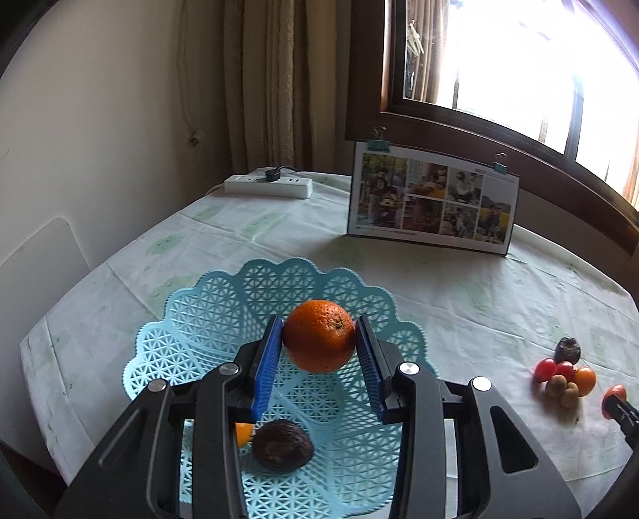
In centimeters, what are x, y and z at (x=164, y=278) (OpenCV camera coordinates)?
(-19.9, 2.3, 27.7)

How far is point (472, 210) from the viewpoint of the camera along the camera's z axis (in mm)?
329

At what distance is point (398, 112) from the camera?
0.72m

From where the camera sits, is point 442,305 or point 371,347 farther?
point 442,305

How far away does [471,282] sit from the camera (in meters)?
0.29

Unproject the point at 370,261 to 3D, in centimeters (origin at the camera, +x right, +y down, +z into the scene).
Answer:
(7.0, 0.0, 32.0)

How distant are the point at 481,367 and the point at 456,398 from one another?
179 millimetres

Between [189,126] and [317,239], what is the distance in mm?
629

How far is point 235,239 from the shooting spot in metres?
0.35

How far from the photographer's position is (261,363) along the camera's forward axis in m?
0.08

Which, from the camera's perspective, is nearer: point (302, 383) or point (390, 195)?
point (302, 383)

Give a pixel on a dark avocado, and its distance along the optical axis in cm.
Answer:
(282, 445), 12.3 cm

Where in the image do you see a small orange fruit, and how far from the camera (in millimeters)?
[243, 433], 125 millimeters

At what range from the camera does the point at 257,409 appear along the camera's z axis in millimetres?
68

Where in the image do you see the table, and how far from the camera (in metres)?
(459,287), 0.282 metres

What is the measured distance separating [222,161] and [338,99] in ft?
1.51

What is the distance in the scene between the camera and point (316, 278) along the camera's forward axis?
0.729 feet

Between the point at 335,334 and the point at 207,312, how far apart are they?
139 millimetres

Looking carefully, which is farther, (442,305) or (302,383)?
(442,305)

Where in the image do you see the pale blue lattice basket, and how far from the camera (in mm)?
(208,319), 200 mm

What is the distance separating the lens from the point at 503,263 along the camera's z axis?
325 millimetres
